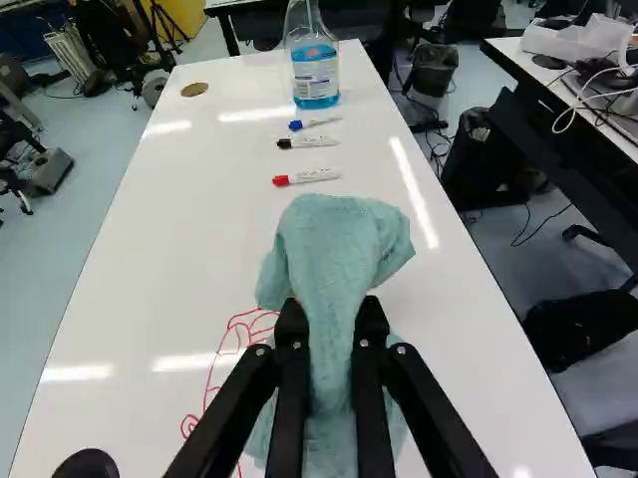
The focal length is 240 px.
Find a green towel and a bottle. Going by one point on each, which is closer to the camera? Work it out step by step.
Green towel: pixel (340, 246), depth ≈ 14.2 cm
Bottle: pixel (311, 44), depth ≈ 46.3 cm
Comparison: 14.2 < 46.3
Closer to the camera: green towel
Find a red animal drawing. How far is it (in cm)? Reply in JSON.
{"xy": [249, 328], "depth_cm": 30.2}
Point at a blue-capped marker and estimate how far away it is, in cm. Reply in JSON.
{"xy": [295, 124], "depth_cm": 51.3}
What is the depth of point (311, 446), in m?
0.12
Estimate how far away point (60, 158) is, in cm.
169.5
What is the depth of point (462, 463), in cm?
7.8
